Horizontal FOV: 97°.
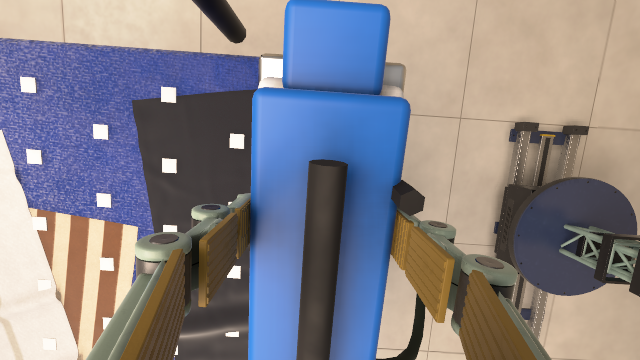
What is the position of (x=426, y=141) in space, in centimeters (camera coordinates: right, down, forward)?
(49.8, -18.0, 133.6)

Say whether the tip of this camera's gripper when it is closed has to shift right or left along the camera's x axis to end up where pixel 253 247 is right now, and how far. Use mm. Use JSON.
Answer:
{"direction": "left", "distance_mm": 47}

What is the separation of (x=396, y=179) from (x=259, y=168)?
0.088 metres

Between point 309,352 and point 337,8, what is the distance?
216 millimetres

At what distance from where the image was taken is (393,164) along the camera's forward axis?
18.0cm

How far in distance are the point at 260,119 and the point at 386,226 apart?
107mm

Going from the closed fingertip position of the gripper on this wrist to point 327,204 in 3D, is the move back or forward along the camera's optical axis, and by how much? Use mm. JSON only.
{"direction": "back", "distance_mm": 43}

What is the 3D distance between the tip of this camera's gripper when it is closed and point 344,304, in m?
0.057

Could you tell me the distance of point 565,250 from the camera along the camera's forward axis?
1.124 meters

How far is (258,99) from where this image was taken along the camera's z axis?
172 mm

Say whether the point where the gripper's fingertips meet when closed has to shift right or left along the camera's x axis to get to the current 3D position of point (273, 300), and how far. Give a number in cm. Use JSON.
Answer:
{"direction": "left", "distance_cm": 3.5}

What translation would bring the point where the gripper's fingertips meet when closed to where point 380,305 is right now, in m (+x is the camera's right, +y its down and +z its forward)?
(0.042, 0.056, 0.008)

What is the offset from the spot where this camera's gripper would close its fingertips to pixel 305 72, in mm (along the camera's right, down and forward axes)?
(-11, -105, -8)

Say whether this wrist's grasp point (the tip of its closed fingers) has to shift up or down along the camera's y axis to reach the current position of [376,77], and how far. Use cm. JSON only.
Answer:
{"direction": "up", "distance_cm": 10.2}

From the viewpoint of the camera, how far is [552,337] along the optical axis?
149.3cm

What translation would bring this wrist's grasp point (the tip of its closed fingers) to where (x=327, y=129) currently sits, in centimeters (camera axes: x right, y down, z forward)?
(0.3, -6.5, -2.2)

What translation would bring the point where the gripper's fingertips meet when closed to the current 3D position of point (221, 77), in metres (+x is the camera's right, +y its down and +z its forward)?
(-0.165, -0.204, 0.276)

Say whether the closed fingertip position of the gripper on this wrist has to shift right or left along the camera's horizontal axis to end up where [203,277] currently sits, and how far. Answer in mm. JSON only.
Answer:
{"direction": "left", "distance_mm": 53}

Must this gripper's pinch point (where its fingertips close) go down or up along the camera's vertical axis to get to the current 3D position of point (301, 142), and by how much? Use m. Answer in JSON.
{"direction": "up", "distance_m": 0.058}

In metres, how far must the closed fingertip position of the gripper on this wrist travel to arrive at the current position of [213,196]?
0.359
